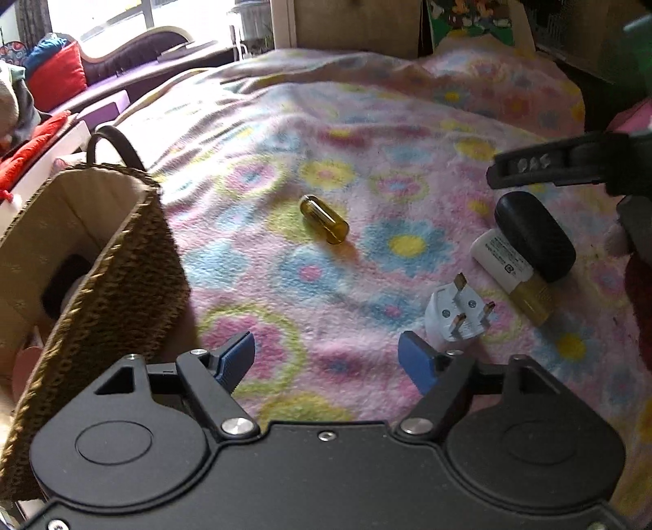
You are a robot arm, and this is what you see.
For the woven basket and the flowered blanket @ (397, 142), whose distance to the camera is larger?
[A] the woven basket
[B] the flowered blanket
[B]

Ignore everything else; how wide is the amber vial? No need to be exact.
2 cm

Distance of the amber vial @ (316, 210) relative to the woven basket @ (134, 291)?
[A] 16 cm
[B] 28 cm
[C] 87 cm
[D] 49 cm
[A]

